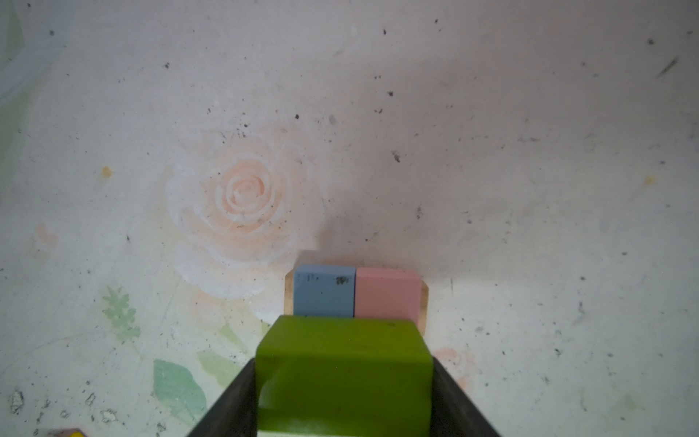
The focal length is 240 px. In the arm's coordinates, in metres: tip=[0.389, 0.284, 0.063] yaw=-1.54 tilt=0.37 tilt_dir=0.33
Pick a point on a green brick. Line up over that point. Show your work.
Green brick: at (344, 363)
Where the gripper would land: (339, 371)
Offset right in the picture: about 0.003 m
Offset up in the picture: about 0.009 m
Picture right, in the arm's axes = (cos(yaw), sin(yaw)) = (cos(-1.54), sin(-1.54)) = (0.031, -1.000)
Picture up, in the arm's axes = (-sin(yaw), cos(yaw)) = (1.000, 0.031)
Move = offset right * picture right + offset up * picture up = 0.003 * (0.031, -1.000) + 0.009 * (1.000, 0.031) = (0.009, -0.003) m
New position = tip + move = (0.389, 0.284) + (0.009, -0.003) = (0.398, 0.281) m
Length of the move = sqrt(0.009^2 + (-0.003)^2) = 0.009 m
Lined up before the move (within 0.02 m)? 0.009 < 0.02, so yes
